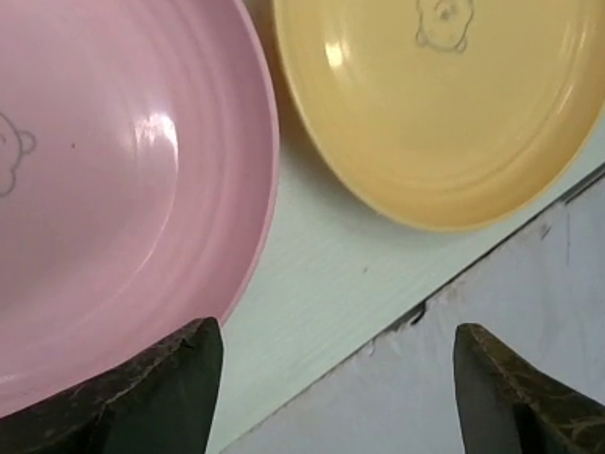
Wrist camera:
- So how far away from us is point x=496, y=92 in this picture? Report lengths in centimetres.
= 30.4
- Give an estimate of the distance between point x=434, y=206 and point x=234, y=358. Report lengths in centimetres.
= 11.4
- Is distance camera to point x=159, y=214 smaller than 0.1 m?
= no
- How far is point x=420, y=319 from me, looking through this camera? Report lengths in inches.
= 12.6
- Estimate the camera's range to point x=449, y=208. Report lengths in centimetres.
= 28.6
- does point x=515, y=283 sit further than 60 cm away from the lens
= no
